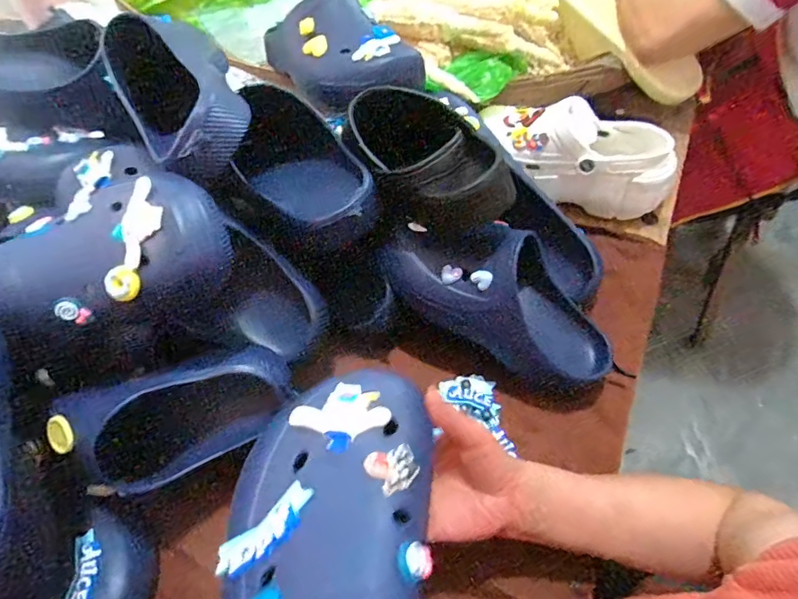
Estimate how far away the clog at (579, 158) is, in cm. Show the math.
Opposite edges: (479, 114), (673, 187)
True size ≈ 25.1 cm
Size in pixels = √((673 − 479)² + (187 − 114)²) = 207 px
Focal length ≈ 490 px
Depth = focal length × true size ÷ size in pixels = 490 × 25.1 ÷ 207 = 59.4 cm
